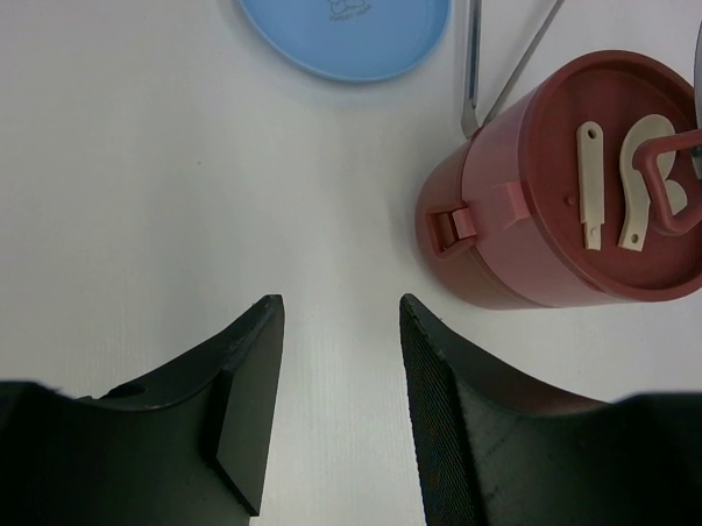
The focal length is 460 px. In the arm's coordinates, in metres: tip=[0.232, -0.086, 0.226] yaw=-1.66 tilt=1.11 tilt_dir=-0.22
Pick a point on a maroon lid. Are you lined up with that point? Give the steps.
Maroon lid: pixel (612, 89)
Where the gripper would land if lowered straight down: (273, 331)
Offset right in the picture ≈ 0.177 m
Offset up in the picture ≈ 0.134 m
Picture right, in the arm's axes = (cos(yaw), sin(yaw)) = (cos(-1.66), sin(-1.66)) = (-0.089, -0.996)
Picture up, in the arm's axes = (-sin(yaw), cos(yaw)) = (0.996, -0.089)
Move = offset right * picture right + offset up * picture up = 0.177 * (-0.089, -0.996) + 0.134 * (0.996, -0.089) = (0.118, -0.188) m
Goal = tip + move = (0.232, -0.086) + (0.118, -0.188) = (0.350, -0.274) m
Distance to move = sqrt(0.118^2 + (-0.188)^2) = 0.222 m
Lined up (within 0.02 m)? 0.222 >= 0.02, so no
